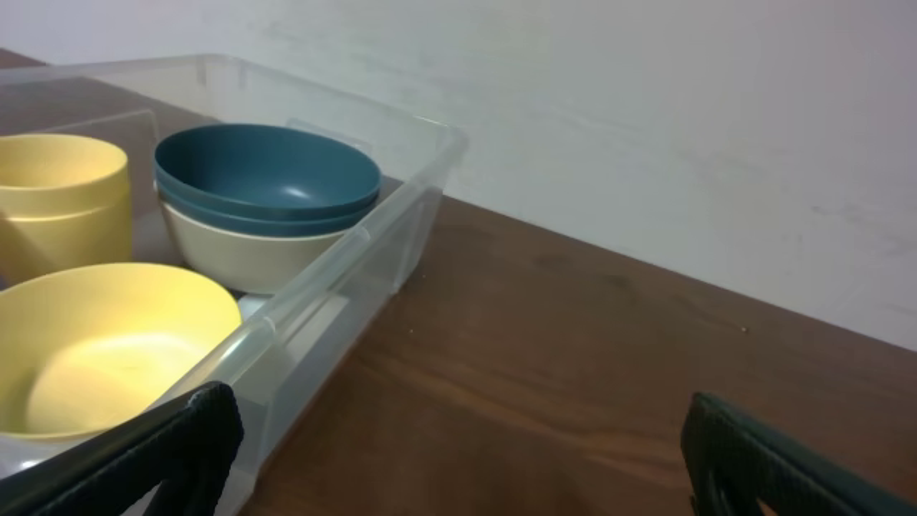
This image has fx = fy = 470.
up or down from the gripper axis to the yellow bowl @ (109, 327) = For pointing at the yellow bowl @ (109, 327), the required vertical shift in the gripper frame is down.
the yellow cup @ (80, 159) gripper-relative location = Left 23 centimetres, then up 1 centimetre, then forward 21 centimetres.
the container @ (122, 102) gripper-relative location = Left 26 centimetres, then up 3 centimetres, then forward 30 centimetres.
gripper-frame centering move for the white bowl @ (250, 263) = The in-plane displacement from the gripper axis to the white bowl @ (250, 263) amounts to 14 centimetres to the left and 7 centimetres down.
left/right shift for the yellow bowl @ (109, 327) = Left 20 centimetres.
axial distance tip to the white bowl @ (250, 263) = 22 centimetres.
